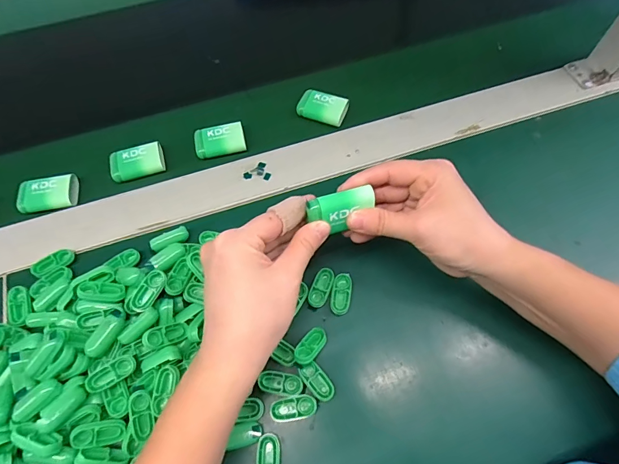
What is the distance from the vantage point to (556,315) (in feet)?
0.857

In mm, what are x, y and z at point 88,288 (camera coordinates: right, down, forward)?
(-176, 45, 299)

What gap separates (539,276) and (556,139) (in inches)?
8.49

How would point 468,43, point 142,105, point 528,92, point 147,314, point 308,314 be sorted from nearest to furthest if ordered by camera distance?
1. point 147,314
2. point 308,314
3. point 528,92
4. point 468,43
5. point 142,105

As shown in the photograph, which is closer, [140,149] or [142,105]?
[140,149]

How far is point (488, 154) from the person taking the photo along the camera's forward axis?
15.55 inches

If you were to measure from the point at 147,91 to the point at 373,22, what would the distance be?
75.0cm

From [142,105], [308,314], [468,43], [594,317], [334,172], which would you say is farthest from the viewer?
[142,105]

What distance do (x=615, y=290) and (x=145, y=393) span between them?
332 mm

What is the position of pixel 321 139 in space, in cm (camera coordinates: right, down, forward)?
(1.3, -9.7, 39.3)

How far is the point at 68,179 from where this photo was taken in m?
0.369

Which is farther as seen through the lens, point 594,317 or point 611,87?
point 611,87

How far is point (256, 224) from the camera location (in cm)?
24.4

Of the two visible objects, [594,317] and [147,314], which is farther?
[147,314]

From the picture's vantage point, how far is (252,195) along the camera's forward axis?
0.366m

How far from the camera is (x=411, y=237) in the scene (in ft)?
0.868

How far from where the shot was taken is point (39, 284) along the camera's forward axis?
32.1 centimetres

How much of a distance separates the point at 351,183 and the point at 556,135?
0.260m

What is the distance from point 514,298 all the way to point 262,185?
0.776 feet

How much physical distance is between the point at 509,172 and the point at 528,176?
18 mm

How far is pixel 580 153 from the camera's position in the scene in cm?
38.6

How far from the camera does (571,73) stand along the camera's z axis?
1.407ft

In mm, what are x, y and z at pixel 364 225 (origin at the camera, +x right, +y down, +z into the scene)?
(40, -5, 274)
